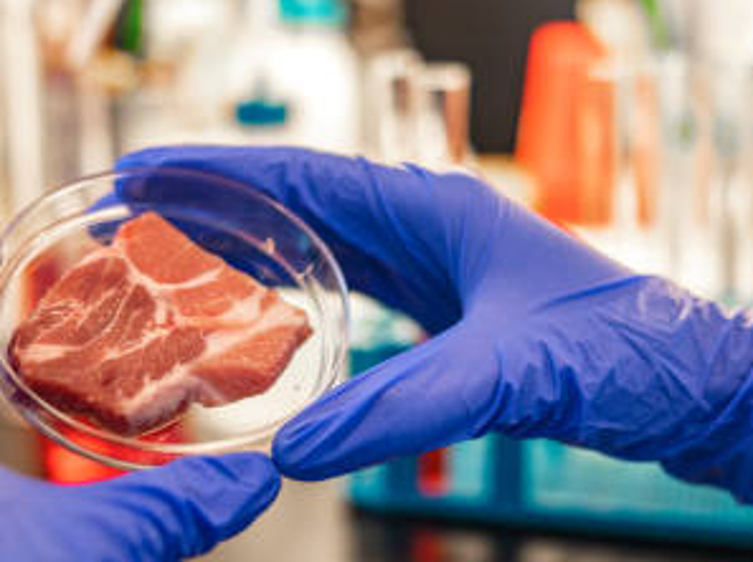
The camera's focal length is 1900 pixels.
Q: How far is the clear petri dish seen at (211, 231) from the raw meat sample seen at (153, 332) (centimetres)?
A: approximately 3.9 centimetres
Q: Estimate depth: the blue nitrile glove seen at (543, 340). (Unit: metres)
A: approximately 0.489 metres
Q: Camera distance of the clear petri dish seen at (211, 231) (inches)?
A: approximately 19.9 inches
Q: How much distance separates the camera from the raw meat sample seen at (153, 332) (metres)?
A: approximately 0.480 metres
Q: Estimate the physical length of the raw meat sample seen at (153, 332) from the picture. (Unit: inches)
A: approximately 3.0 inches
